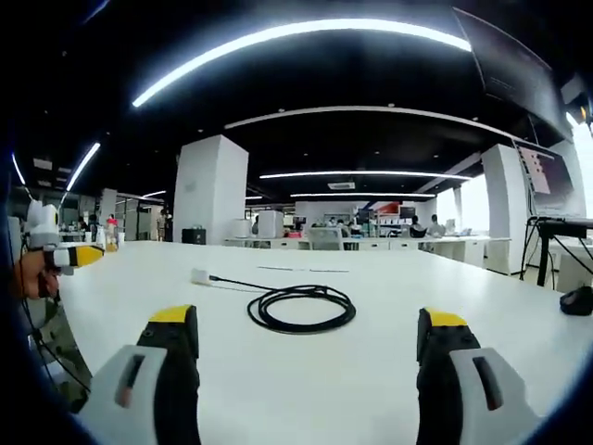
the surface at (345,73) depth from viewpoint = 187.6 cm
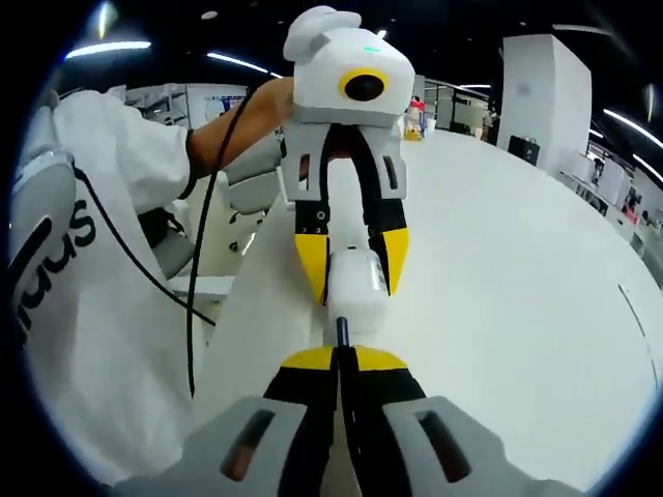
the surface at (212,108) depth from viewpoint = 381.0 cm
